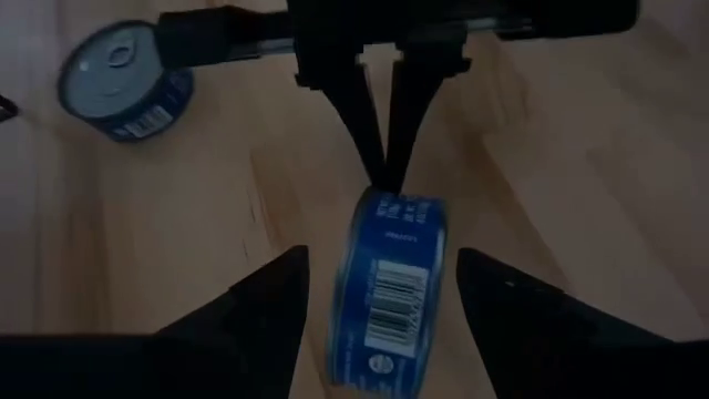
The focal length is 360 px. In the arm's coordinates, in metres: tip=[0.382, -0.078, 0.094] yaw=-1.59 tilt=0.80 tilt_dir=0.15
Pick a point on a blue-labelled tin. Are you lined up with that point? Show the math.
Blue-labelled tin: at (388, 286)
Where the gripper would land if lowered vertically: (396, 281)
Offset right in the image ≈ -0.003 m
Offset up in the image ≈ -0.002 m
Image right, in the arm's axes = (cos(yaw), sin(yaw)) = (cos(-1.59), sin(-1.59)) = (-0.019, -1.000)
Image up, in the arm's axes = (-sin(yaw), cos(yaw)) = (1.000, -0.019)
Move = offset right × image right + offset up × image up = -0.003 × (-0.019, -1.000) + (-0.002) × (1.000, -0.019) = (-0.002, 0.003) m
Goal = tip + move = (0.382, -0.078) + (-0.002, 0.003) = (0.380, -0.075) m
Distance to move = √((-0.002)² + 0.003²) = 0.004 m
Lined up (within 0.02 m)? 0.004 < 0.02, so yes
